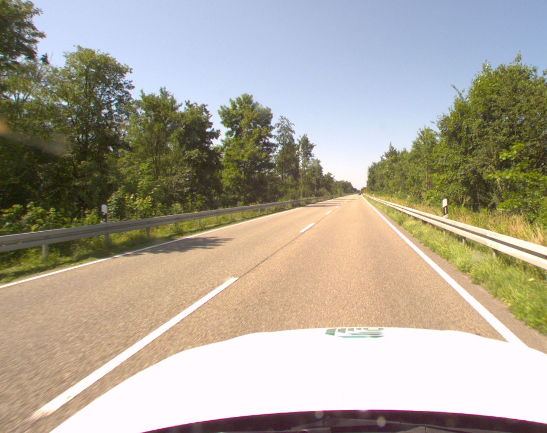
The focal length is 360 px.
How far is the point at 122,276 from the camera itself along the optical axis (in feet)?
25.0

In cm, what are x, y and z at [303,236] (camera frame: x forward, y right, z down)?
(1300, 116, 68)

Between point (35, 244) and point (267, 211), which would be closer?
point (35, 244)

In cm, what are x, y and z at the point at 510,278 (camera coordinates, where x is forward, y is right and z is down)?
(474, 346, 92)

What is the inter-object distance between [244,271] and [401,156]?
50489 millimetres

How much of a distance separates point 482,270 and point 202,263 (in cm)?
582

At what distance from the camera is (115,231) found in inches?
459

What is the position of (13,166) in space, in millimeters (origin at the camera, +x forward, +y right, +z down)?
(12992, -7756, -1587)

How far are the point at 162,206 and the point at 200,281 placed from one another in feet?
49.4

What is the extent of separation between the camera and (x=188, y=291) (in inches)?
249

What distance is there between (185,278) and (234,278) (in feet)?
2.76

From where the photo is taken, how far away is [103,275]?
797 cm

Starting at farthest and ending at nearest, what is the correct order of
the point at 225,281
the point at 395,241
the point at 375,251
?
the point at 395,241, the point at 375,251, the point at 225,281

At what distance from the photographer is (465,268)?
6289 mm

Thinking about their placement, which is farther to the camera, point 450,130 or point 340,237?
point 450,130

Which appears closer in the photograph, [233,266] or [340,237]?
[233,266]

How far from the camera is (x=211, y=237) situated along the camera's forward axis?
44.9 feet

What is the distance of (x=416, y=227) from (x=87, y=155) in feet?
137

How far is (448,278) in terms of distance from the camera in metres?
5.87

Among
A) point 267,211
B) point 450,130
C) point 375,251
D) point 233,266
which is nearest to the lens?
point 233,266

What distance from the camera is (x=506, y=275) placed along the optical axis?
188 inches

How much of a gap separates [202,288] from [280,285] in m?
1.26

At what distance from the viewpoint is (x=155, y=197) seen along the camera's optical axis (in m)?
22.4
